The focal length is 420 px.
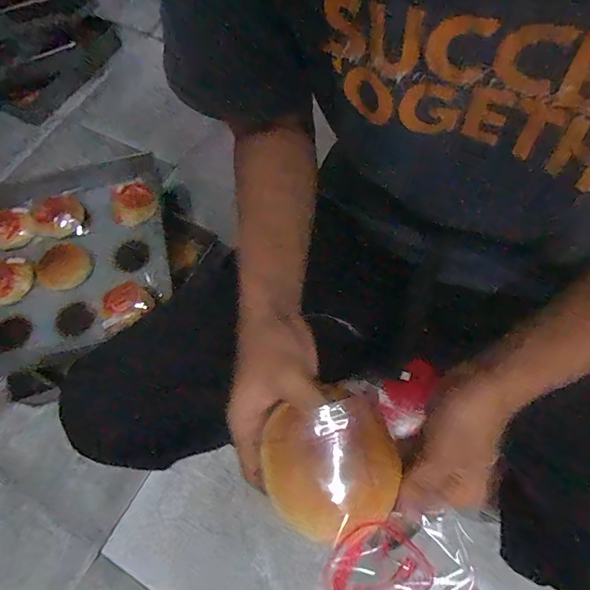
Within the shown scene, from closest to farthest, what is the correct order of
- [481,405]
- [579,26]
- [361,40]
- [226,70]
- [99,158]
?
[579,26] < [361,40] < [481,405] < [226,70] < [99,158]

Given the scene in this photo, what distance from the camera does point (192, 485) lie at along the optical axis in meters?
0.826

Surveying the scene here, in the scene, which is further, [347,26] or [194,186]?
[194,186]

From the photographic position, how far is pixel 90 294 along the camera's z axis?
88.3 centimetres

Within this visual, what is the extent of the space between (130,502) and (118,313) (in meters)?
0.366

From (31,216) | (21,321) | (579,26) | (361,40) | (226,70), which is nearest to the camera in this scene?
(579,26)

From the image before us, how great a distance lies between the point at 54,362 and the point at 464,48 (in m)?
0.875

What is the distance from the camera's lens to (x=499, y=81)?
0.776ft

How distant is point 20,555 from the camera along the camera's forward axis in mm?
796

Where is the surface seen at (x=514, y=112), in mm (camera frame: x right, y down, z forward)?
(130, -108, 250)

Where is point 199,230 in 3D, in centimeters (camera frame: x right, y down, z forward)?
(-21.5, -14.5, 95.4)

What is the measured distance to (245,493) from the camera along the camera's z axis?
2.654 feet

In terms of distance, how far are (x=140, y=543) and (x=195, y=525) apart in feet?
0.345

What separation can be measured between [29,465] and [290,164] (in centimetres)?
84.7

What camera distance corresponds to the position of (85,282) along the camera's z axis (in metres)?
0.872

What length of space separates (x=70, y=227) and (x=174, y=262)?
238mm

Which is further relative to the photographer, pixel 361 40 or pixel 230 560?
pixel 230 560

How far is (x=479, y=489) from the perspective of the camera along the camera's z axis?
0.270 m

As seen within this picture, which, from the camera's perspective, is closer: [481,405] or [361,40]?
[361,40]

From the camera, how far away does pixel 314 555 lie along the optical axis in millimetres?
749

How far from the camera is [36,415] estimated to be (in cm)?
89.3

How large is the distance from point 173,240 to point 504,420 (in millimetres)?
766

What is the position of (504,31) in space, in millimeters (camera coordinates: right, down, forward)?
(107, -134, 215)
